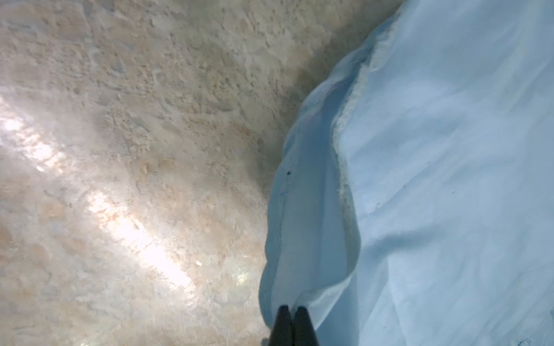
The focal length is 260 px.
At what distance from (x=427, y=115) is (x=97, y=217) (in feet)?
0.564

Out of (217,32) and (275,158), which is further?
(275,158)

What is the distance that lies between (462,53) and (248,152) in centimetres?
12.6

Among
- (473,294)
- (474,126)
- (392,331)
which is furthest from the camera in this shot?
(473,294)

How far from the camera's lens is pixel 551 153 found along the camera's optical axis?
0.688 ft

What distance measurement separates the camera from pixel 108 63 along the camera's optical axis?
9.4cm

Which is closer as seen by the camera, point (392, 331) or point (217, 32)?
point (217, 32)

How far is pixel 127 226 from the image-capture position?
0.118 m

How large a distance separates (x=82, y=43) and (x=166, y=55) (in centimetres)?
2.6

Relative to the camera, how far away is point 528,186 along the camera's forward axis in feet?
0.719

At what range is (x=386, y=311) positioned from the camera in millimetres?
213

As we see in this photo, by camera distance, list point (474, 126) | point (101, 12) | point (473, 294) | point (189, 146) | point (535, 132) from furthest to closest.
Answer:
point (473, 294), point (535, 132), point (474, 126), point (189, 146), point (101, 12)

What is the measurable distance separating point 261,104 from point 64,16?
71 mm

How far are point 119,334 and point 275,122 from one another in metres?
0.128

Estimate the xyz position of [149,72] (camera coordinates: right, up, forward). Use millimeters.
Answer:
(-48, 35, 99)

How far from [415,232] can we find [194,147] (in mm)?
167

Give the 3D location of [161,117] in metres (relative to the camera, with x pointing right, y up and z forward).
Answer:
(-0.046, 0.021, 0.106)

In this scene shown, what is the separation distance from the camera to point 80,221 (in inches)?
4.34

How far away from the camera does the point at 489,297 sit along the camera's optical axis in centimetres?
27.7

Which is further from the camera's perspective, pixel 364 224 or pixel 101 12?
pixel 364 224

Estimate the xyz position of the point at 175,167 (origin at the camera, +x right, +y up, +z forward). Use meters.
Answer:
(-0.044, 0.002, 0.116)

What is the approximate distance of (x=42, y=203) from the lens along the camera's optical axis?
0.339 ft

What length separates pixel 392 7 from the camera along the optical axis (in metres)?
0.122
